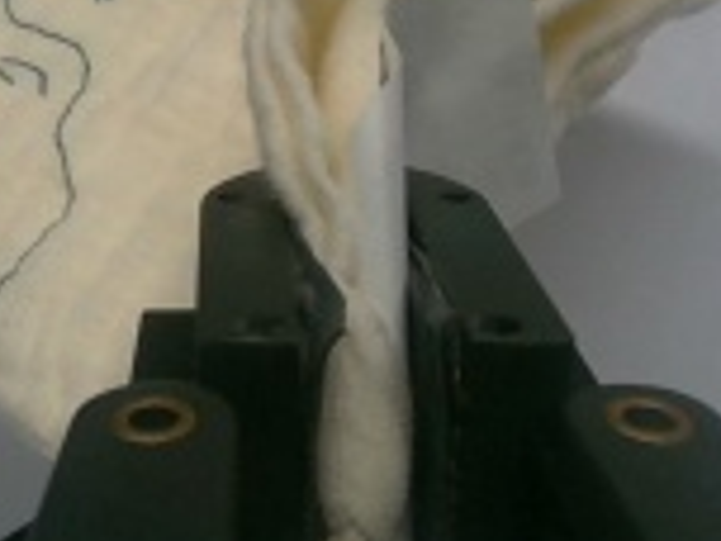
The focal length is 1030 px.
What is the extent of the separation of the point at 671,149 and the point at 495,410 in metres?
0.143

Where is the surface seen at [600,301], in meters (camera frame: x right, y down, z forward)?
(0.042, 0.005, 0.192)

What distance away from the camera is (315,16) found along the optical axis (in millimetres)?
98

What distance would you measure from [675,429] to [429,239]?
0.027 metres

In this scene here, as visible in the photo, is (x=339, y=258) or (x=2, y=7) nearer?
(x=339, y=258)

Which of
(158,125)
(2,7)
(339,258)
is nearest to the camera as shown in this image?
(339,258)

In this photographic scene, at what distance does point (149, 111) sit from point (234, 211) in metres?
0.036

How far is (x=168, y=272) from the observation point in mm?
114

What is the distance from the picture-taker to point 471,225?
0.096 metres

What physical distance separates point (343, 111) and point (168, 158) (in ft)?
0.115

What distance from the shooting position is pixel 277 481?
3.13 inches

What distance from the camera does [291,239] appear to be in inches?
3.66

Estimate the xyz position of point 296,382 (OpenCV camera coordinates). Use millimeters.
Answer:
(-5, 8, 78)

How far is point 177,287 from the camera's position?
0.112 m

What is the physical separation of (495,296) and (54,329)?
59mm

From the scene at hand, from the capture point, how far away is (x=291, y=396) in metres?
0.079

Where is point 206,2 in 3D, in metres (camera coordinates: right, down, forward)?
(-0.021, -0.036, 0.134)

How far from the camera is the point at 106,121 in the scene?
0.131m

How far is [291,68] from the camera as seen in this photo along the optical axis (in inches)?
3.73

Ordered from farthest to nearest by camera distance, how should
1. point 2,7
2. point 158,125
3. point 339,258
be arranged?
point 2,7 → point 158,125 → point 339,258

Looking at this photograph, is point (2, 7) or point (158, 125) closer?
point (158, 125)

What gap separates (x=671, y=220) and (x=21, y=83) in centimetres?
12.1
